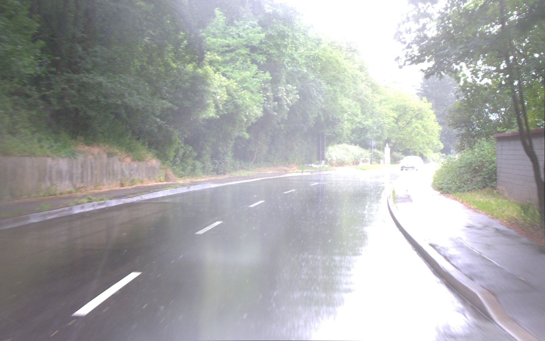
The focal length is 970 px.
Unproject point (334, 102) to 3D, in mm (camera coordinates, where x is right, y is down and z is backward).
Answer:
(4787, -4776, -72487)

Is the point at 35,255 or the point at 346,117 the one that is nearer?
the point at 35,255

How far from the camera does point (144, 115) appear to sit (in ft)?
126

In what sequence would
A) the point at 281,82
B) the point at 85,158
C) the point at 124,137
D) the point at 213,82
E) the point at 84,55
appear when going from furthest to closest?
the point at 281,82, the point at 213,82, the point at 124,137, the point at 84,55, the point at 85,158

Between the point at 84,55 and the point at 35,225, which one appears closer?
the point at 35,225

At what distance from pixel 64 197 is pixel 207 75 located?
16676 millimetres

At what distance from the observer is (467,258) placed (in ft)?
42.6

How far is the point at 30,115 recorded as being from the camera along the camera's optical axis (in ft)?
91.2

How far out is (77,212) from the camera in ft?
74.5

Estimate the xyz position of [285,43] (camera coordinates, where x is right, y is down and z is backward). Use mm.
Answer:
(937, -7789, -61606)

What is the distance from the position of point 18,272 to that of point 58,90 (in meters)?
10.3

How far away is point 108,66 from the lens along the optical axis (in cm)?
3313

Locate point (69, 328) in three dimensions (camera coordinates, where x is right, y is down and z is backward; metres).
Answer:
(-1.73, 1.38, -8.33)

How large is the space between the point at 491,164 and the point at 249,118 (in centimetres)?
2554

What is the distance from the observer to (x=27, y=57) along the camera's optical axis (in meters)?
19.4

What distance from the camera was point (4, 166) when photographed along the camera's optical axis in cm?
2370

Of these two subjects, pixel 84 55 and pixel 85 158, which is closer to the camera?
pixel 85 158

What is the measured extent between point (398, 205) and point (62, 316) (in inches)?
692

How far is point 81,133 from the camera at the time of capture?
1284 inches

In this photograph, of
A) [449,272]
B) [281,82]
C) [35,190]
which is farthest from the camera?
[281,82]

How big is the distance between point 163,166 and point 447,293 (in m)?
29.9

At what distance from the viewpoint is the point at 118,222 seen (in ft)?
111

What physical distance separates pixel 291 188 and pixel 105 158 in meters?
39.0
